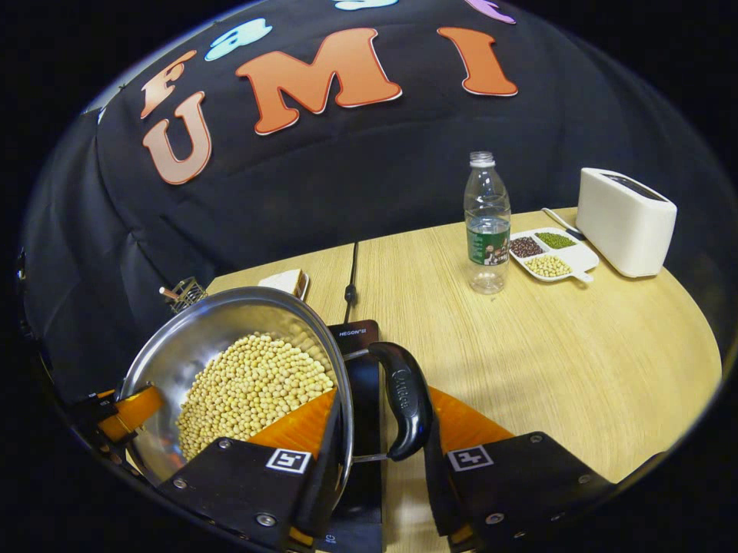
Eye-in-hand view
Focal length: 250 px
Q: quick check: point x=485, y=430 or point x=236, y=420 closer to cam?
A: point x=485, y=430
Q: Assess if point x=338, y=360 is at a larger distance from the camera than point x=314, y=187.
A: nope
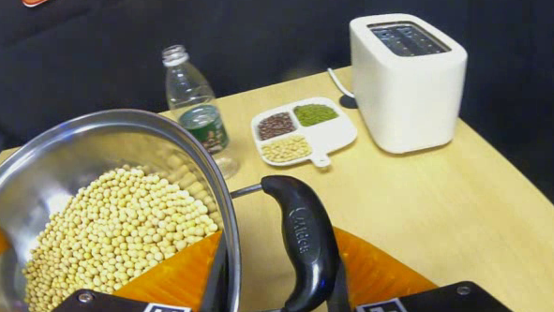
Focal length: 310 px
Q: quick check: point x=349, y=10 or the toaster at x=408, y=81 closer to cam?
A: the toaster at x=408, y=81
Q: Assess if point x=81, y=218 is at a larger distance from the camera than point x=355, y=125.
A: nope
